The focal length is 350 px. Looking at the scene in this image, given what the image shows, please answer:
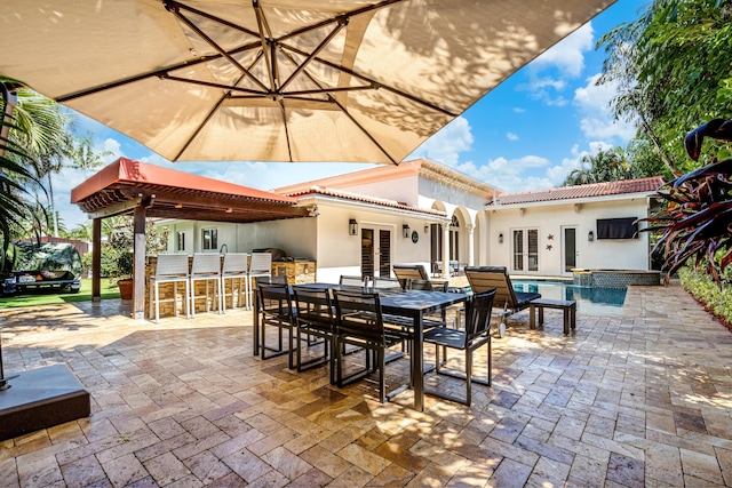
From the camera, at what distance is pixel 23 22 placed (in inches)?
87.0

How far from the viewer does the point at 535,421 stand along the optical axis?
9.04 ft

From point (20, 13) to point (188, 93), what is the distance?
1320 mm

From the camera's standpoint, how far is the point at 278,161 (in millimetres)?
4484

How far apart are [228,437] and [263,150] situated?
3146mm

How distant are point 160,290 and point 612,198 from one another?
15.9 m

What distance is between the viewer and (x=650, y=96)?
8500mm

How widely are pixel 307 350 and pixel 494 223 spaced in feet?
48.9

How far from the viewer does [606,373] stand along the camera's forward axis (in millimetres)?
3793

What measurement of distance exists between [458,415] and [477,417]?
15cm

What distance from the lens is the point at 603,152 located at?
910 inches

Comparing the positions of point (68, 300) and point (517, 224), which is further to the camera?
point (517, 224)

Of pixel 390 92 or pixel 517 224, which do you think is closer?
pixel 390 92

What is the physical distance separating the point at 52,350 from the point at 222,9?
5.01 m

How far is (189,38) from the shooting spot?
2865 millimetres

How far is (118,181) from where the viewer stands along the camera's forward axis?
567 centimetres

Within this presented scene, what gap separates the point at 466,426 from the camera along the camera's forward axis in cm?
267

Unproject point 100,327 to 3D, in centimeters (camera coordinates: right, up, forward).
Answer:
(-463, -145, 603)

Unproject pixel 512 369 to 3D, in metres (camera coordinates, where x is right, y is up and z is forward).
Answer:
(1.66, -1.42, 3.91)

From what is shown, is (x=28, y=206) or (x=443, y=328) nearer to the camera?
(x=28, y=206)

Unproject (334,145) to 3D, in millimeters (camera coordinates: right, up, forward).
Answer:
(-387, 1212, 4266)

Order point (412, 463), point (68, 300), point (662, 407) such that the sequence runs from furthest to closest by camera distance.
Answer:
point (68, 300) → point (662, 407) → point (412, 463)

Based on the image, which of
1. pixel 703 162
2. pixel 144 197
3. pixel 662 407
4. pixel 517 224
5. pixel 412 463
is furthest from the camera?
pixel 517 224
